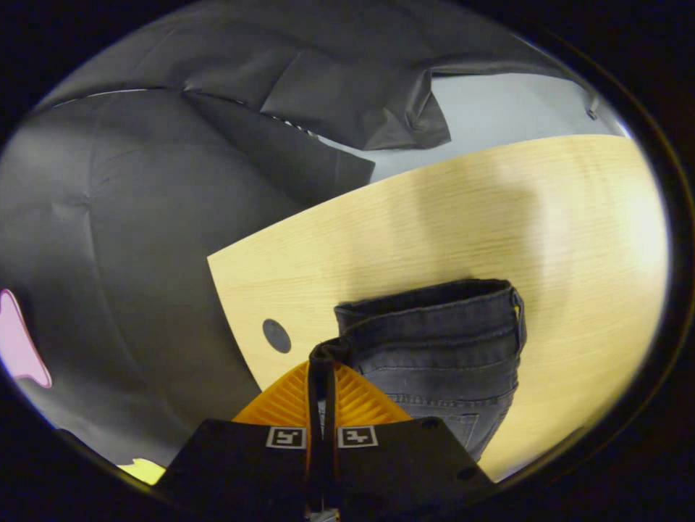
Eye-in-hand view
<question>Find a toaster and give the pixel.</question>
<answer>I can't answer that: there isn't a toaster in the photo.</answer>
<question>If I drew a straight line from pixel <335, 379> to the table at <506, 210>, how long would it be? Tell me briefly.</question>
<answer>Going straight from pixel <335, 379> to the table at <506, 210> covers 0.164 m.</answer>
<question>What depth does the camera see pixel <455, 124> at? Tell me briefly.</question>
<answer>Pixel <455, 124> lies at roughly 0.643 m from the camera.</answer>
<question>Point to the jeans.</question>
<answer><434, 334></answer>
